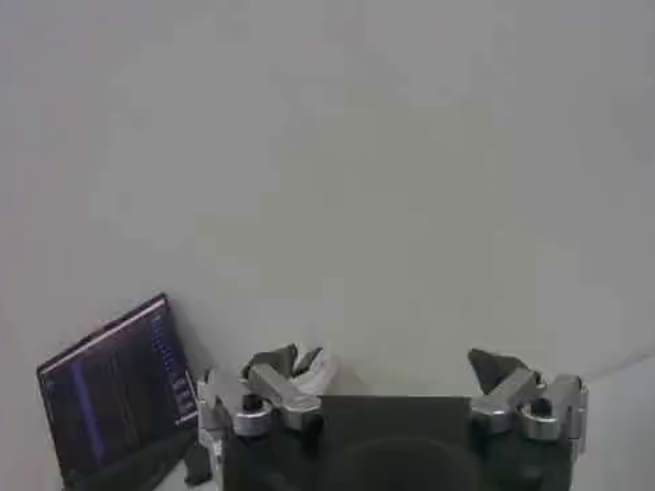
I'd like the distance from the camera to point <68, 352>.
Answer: 91.4 centimeters.
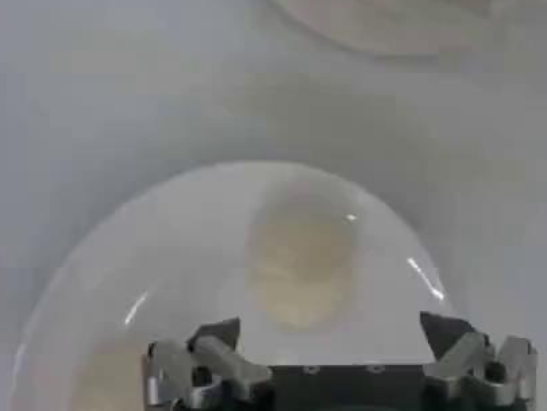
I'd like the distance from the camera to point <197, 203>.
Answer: 30.7 centimeters.
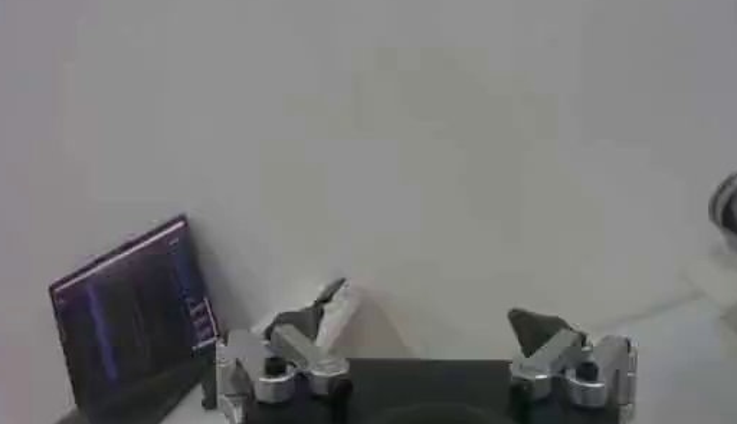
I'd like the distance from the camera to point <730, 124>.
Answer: 60.1 centimeters.
